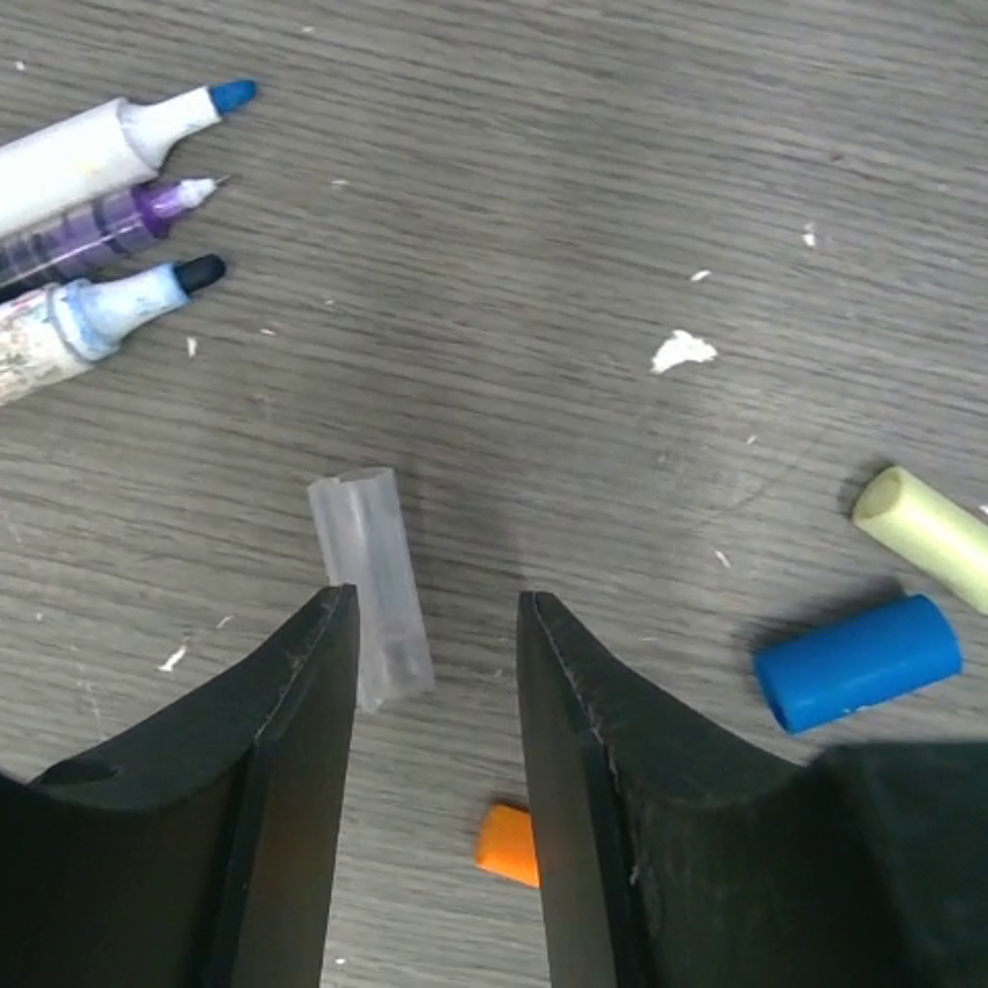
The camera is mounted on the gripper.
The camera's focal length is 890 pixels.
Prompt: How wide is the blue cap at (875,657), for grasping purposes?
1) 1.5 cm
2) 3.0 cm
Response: 1

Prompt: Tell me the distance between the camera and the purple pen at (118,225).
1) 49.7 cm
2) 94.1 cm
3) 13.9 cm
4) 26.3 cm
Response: 3

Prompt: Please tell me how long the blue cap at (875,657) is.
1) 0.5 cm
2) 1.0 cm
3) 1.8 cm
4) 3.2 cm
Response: 4

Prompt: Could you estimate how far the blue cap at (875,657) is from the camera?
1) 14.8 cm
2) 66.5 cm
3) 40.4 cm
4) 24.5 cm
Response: 1

